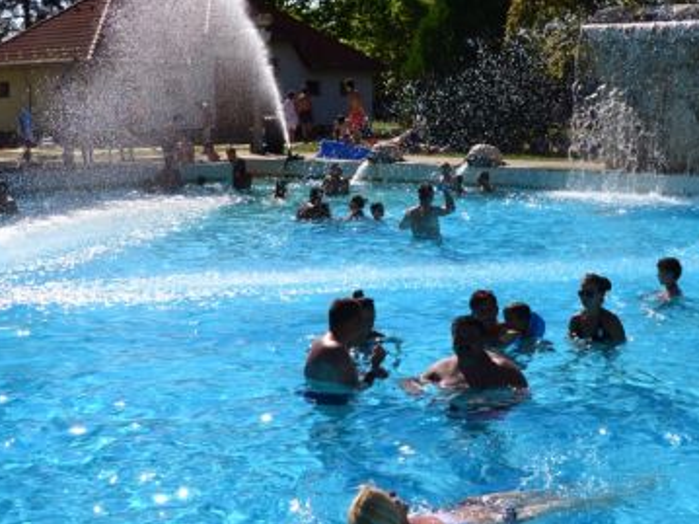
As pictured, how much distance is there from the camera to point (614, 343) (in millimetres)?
10613

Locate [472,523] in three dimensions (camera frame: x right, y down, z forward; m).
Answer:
(0.69, 1.46, 6.65)

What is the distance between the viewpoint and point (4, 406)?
31.6ft

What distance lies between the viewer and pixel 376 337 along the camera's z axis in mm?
10649

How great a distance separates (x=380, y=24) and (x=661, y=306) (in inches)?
1591

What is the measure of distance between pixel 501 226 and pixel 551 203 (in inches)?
122

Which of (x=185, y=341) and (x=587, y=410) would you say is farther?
(x=185, y=341)

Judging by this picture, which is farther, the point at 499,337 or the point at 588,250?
the point at 588,250

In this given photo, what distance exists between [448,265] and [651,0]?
17.0 m

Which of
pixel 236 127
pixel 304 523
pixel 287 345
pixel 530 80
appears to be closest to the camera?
pixel 304 523

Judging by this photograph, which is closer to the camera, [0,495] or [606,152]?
[0,495]

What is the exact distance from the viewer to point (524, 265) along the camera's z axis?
51.6 ft

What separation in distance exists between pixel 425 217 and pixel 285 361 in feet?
23.8

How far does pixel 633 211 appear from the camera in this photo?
21080 mm

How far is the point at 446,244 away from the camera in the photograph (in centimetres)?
1775

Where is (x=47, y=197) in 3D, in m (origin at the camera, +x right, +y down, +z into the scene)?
(-6.34, -1.36, 25.68)

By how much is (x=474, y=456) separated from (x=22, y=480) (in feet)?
9.60

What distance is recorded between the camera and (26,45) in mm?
41202

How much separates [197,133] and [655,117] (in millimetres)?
17010

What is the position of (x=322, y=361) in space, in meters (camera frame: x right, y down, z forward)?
(-0.21, 0.77, 9.34)

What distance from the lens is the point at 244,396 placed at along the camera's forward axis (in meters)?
9.66

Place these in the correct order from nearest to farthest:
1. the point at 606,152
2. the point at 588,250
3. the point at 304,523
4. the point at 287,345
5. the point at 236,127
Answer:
1. the point at 304,523
2. the point at 287,345
3. the point at 588,250
4. the point at 606,152
5. the point at 236,127

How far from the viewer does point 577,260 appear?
53.2ft
